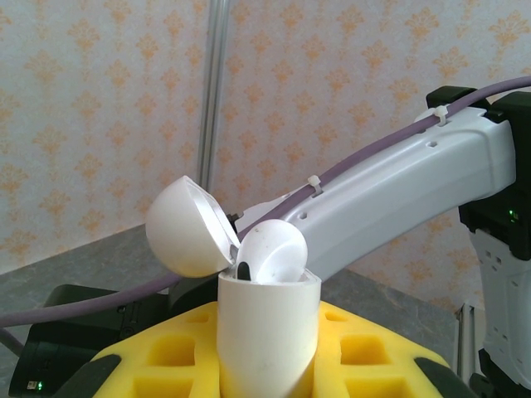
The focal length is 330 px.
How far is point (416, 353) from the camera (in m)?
0.061
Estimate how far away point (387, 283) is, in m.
0.769
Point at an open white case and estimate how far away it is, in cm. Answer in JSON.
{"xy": [268, 331], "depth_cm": 5.7}
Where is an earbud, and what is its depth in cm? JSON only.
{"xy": [270, 254], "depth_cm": 6.5}
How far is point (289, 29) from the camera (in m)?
0.756
